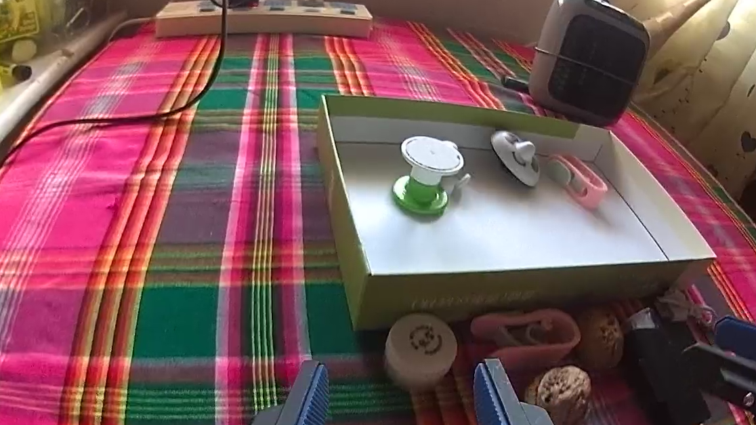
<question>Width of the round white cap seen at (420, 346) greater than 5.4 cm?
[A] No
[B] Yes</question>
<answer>[A] No</answer>
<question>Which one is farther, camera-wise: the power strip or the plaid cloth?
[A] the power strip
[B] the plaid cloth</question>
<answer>[A] the power strip</answer>
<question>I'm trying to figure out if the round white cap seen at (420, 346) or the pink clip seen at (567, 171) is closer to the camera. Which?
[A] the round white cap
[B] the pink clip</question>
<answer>[A] the round white cap</answer>
